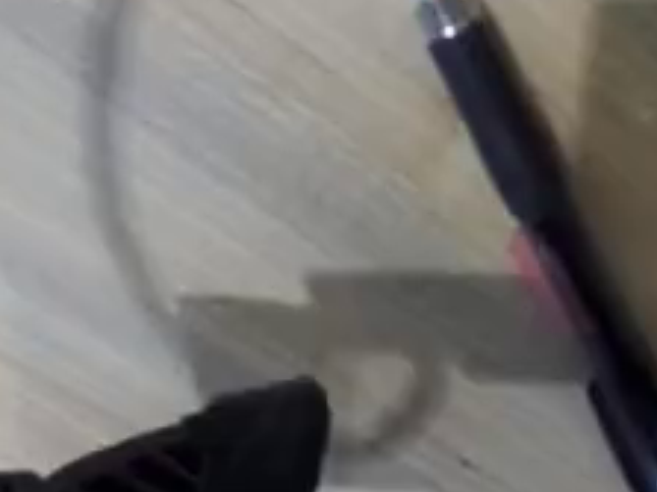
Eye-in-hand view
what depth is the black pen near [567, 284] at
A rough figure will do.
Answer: Maybe 19 centimeters.
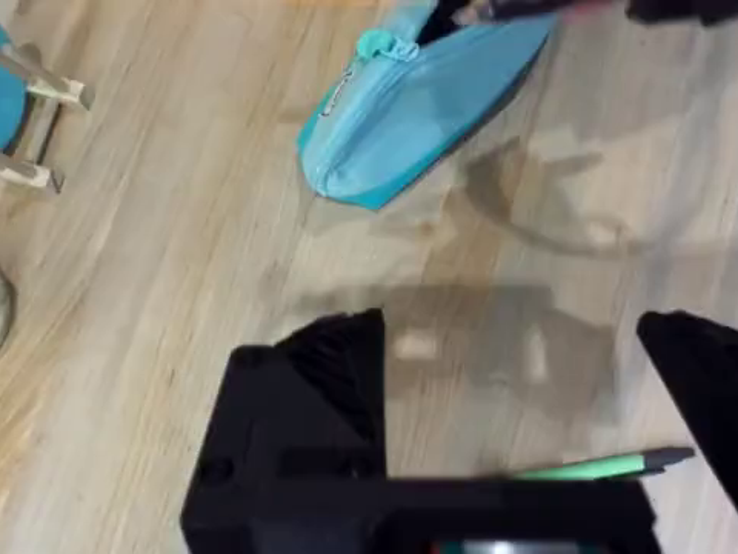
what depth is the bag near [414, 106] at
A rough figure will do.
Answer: Maybe 35 centimeters.
